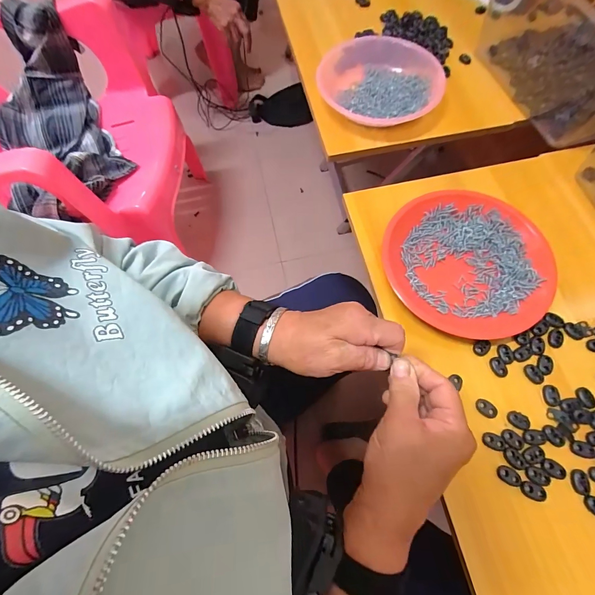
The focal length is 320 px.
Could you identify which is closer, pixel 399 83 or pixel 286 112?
pixel 399 83

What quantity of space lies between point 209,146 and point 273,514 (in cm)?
126.1

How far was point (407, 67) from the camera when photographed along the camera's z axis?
53.5 cm

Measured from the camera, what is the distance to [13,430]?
132 mm

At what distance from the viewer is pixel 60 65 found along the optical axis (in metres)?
0.727

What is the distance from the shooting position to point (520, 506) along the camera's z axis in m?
0.307

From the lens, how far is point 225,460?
0.559 feet

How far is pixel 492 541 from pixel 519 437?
100 mm

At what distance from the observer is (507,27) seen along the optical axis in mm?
597

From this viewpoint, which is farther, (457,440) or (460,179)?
(460,179)

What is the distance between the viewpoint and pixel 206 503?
16.3 cm

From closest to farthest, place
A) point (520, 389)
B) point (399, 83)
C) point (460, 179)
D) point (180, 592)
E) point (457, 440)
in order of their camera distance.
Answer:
point (180, 592) < point (457, 440) < point (520, 389) < point (460, 179) < point (399, 83)

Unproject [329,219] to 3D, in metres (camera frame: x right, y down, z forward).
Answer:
(0.123, -0.301, 1.228)

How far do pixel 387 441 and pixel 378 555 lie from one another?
72 mm

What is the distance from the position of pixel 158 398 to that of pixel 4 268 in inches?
4.14

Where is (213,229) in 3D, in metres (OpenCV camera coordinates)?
(-0.285, -0.231, 1.089)

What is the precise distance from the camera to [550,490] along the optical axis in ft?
1.013

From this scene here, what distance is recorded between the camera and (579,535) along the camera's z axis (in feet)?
0.974

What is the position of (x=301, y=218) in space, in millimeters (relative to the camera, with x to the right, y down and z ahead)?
(15, -313, 1271)

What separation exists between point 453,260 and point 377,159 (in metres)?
0.789

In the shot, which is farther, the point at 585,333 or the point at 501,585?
the point at 585,333

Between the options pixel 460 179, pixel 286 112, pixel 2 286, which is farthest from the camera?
pixel 286 112

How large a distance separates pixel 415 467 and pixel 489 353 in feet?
0.657
